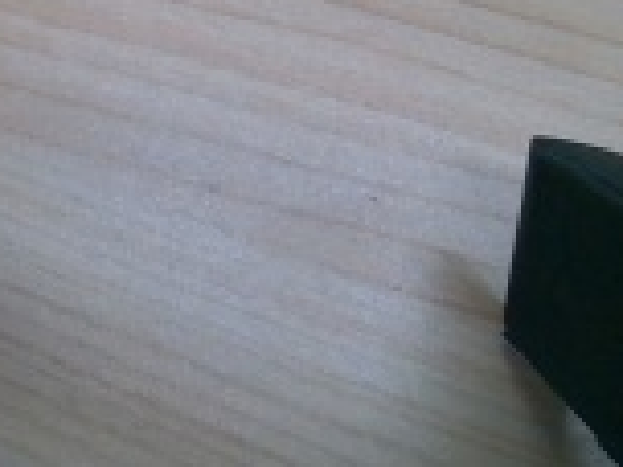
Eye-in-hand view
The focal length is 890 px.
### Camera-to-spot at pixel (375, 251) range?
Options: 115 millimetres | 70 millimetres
115 millimetres

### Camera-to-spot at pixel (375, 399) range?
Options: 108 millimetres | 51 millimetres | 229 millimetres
108 millimetres

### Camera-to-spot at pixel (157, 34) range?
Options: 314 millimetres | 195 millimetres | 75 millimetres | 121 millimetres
121 millimetres

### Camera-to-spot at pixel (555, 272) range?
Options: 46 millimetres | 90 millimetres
90 millimetres

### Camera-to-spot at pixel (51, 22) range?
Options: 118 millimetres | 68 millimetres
118 millimetres

